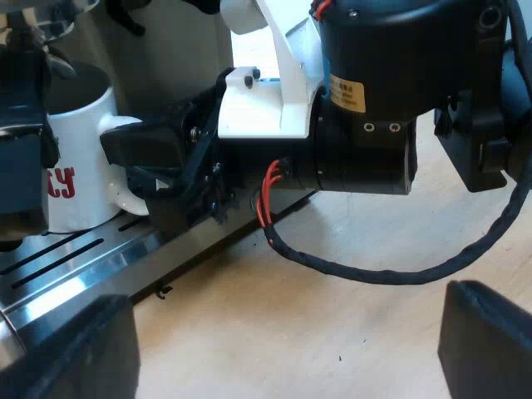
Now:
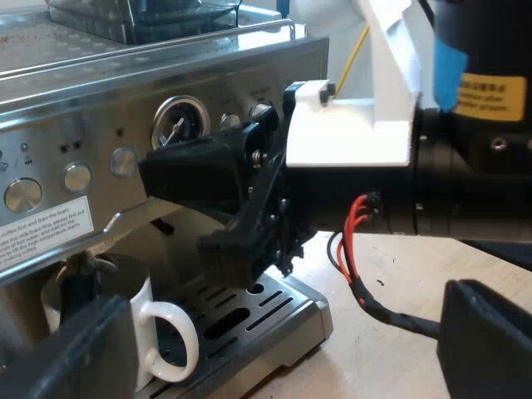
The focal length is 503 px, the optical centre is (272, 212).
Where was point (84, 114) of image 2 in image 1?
out of view
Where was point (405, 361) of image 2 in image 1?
[400, 217]
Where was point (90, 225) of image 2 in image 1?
out of view
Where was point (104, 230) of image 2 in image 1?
out of view
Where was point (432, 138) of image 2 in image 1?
moved
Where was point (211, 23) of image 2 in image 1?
out of view
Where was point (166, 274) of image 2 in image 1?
[137, 106]
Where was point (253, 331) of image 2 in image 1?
hidden
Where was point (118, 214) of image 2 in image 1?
out of view
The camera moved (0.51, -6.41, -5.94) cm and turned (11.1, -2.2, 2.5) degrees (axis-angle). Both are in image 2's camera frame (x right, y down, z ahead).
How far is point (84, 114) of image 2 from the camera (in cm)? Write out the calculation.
In image 1: out of view, so can't triangulate
Estimated depth ≈ 27.4 cm
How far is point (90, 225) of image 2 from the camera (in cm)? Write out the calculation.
In image 1: out of view, so can't triangulate
Estimated depth ≈ 30.1 cm
